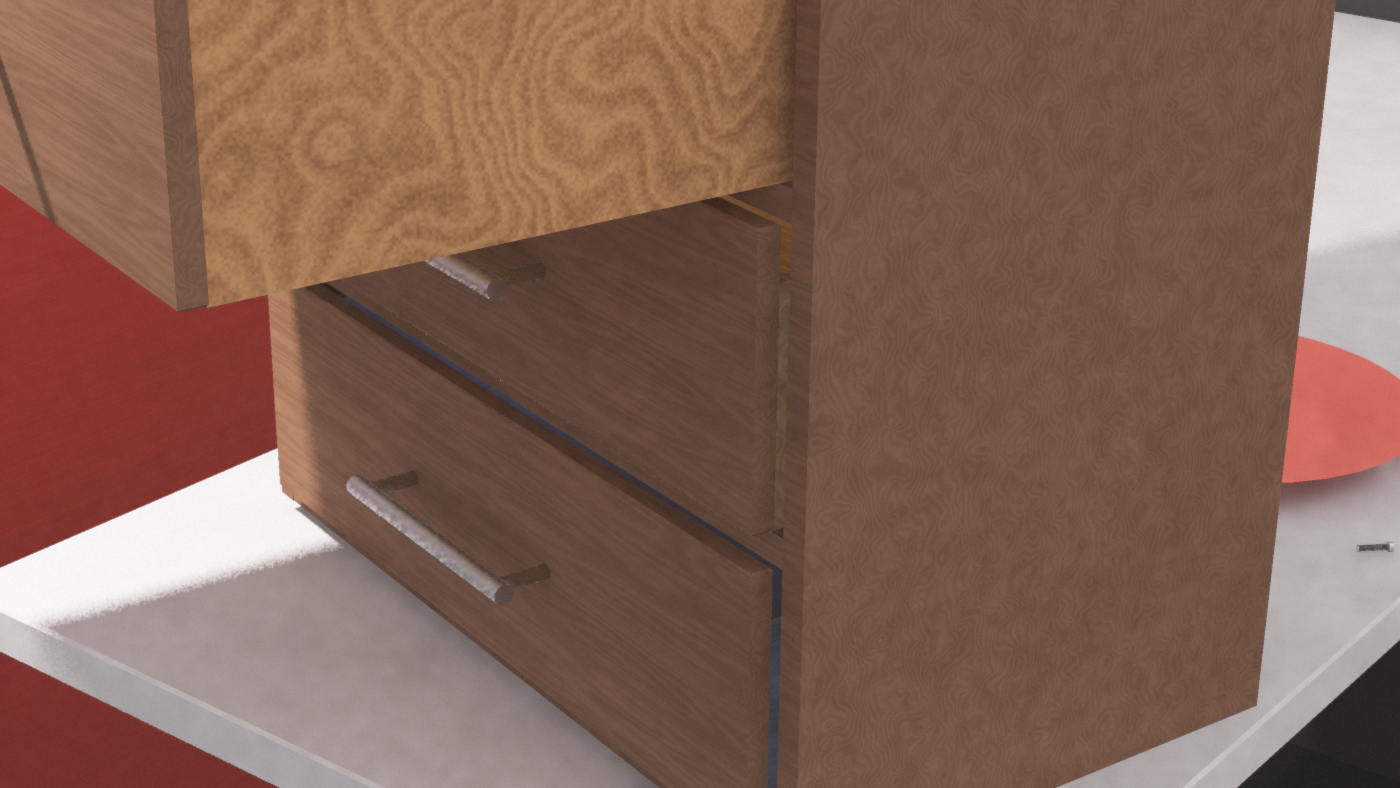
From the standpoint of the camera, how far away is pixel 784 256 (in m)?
1.385

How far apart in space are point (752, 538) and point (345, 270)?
0.852 ft

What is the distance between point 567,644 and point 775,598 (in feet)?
0.534

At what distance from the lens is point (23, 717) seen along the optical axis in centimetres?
192.8

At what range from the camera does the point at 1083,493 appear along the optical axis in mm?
1150

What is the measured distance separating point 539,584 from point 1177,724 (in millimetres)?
326

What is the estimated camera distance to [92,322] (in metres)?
1.883

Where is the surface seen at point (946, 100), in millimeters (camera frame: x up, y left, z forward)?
(120, -100, 1019)

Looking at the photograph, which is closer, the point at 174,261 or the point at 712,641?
the point at 174,261

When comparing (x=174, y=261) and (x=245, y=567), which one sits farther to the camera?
(x=245, y=567)

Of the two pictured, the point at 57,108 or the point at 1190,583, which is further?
the point at 1190,583

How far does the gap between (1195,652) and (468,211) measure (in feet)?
1.619

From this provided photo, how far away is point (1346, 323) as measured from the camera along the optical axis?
178.1cm

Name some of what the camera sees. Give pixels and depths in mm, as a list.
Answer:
- bolt (1376, 547): 1444 mm

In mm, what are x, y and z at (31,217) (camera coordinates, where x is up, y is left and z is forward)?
(128, 485, 1813)

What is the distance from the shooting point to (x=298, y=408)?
143.0 cm

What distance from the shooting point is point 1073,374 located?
3.670 feet

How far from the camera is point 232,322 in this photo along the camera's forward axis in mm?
1999
